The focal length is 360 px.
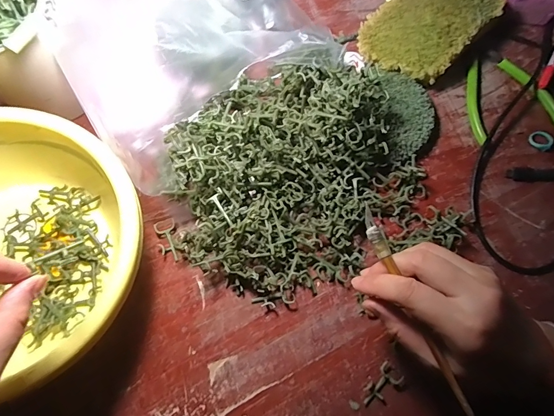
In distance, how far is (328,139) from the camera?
33.3 centimetres

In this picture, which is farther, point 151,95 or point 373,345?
point 151,95

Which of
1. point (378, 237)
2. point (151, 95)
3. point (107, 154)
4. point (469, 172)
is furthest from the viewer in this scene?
point (151, 95)

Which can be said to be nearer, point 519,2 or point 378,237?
point 378,237

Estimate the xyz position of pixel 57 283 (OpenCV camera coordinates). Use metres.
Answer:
(-0.201, 0.069, 0.337)

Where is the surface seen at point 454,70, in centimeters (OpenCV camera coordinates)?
(19.9, -15.5, 40.3)

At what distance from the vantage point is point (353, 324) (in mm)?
343

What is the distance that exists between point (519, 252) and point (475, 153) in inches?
4.31

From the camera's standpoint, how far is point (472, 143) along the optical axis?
38.4cm

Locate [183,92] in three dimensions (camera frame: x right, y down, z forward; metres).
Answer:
(-0.098, -0.122, 0.382)

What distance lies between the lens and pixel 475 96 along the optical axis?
0.388 m

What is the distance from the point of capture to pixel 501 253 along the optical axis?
353mm

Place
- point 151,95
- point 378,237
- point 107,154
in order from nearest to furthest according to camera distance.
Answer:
1. point 378,237
2. point 107,154
3. point 151,95

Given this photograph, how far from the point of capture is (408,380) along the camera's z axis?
0.329m

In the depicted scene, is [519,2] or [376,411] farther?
[519,2]

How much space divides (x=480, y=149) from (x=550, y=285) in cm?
14.8

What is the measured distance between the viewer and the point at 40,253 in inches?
13.42

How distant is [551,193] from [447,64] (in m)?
0.171

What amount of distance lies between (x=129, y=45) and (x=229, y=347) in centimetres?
32.7

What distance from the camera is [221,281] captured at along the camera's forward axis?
35.6cm

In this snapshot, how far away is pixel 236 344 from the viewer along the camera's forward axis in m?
0.341

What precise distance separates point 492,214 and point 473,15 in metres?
0.204

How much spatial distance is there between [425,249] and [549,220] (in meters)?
0.197
